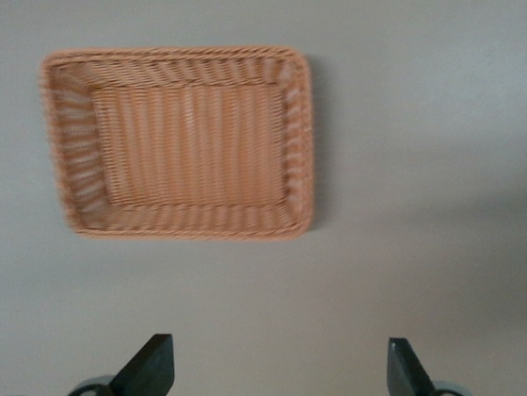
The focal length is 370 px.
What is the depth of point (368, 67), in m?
0.499
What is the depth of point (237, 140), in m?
0.525
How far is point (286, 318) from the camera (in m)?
0.592
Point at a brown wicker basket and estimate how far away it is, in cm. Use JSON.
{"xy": [179, 143], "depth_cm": 53.0}
